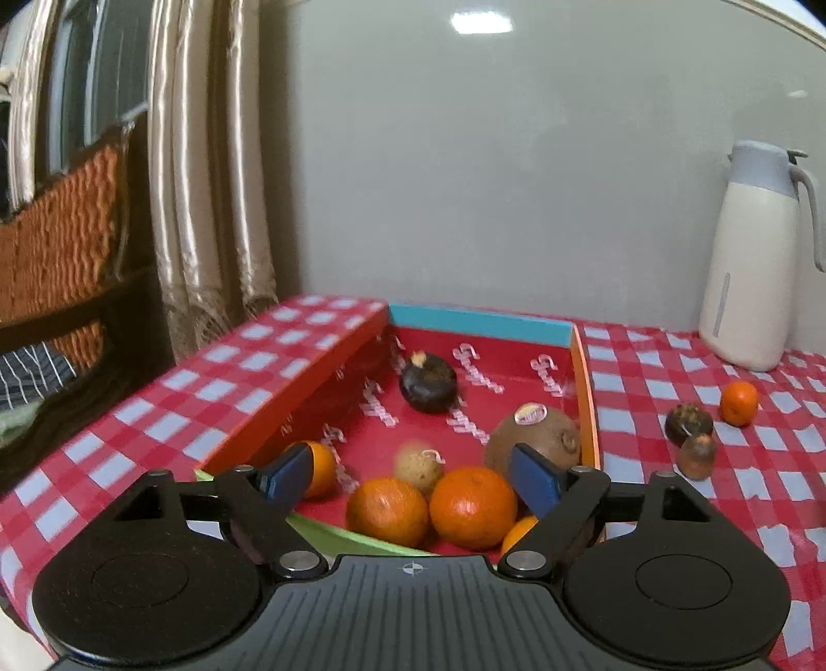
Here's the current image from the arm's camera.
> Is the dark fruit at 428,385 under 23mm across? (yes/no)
No
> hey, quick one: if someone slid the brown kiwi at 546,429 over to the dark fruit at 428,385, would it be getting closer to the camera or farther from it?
Farther
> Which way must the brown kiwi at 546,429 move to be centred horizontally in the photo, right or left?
Left
